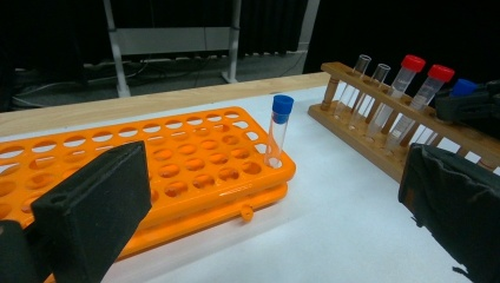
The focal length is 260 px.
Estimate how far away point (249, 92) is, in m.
0.504
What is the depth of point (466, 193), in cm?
6.2
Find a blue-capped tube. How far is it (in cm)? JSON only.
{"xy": [282, 100], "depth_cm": 20.1}
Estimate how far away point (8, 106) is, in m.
1.319
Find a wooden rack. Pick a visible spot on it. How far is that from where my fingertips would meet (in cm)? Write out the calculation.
Where the fingertips would meet: pixel (271, 159), depth ≈ 11.4 cm
Wooden rack: pixel (474, 143), depth ≈ 23.9 cm
Forward = object depth − fingertip depth = 23.9 − 11.4 = 12.5 cm
Right of the fingertips ≈ 20.2 cm
Down from the fingertips ≈ -0.6 cm
Straight-line distance = √(forward² + right² + down²) = √(12.5² + 20.2² + (-0.6)²) = 23.8 cm
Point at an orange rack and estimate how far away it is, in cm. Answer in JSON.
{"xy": [212, 181], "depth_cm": 21.4}
